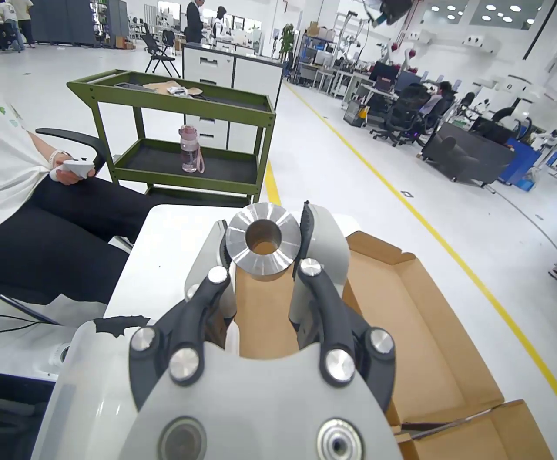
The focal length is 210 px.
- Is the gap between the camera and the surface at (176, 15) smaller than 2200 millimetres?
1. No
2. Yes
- 1. No
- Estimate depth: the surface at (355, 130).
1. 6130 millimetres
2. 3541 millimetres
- 2. 3541 millimetres
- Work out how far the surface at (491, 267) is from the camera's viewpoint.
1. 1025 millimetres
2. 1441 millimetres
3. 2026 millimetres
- 2. 1441 millimetres
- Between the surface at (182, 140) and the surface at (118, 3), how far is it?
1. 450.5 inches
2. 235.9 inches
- 2. 235.9 inches
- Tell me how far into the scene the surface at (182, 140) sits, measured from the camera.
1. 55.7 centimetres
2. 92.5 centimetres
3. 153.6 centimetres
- 2. 92.5 centimetres
